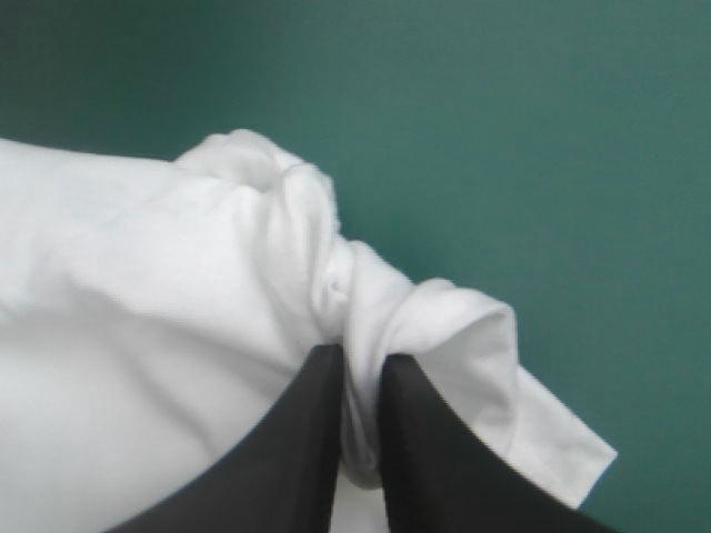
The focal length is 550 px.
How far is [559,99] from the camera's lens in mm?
174

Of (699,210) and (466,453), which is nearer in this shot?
(466,453)

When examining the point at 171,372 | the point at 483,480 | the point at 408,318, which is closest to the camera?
the point at 483,480

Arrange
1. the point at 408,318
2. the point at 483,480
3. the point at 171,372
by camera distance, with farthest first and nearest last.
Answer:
1. the point at 171,372
2. the point at 408,318
3. the point at 483,480

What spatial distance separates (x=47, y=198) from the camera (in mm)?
157

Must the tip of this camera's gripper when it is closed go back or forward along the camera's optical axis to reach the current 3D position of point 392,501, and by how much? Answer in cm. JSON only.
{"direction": "back", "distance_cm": 2.7}

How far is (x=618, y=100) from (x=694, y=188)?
36mm

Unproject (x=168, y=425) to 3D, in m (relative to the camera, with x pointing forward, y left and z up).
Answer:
(0.154, 0.052, -0.052)

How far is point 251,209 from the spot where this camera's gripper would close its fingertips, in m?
0.06

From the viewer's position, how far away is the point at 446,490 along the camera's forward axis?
68mm

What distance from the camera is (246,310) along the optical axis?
141 millimetres

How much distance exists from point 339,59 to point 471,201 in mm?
63

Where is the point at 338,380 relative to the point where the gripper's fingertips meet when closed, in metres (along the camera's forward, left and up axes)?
(-0.019, 0.004, 0.006)

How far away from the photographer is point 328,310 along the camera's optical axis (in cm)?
13.1

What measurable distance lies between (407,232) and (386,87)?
4.8cm

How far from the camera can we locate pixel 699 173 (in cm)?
17.1

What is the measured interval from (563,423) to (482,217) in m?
0.07

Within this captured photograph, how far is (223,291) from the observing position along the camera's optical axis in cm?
14.3

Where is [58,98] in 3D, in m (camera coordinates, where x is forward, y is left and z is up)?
(0.184, 0.098, 0.047)

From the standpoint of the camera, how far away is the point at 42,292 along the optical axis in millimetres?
150

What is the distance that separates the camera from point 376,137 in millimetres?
178

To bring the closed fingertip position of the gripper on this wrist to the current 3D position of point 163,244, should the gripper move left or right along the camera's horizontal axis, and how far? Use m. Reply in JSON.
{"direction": "left", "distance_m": 0.053}

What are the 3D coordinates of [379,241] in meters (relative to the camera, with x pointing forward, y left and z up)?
(0.177, -0.008, 0.000)

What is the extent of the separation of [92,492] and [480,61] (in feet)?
0.57

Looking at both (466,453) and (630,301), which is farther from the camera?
(630,301)
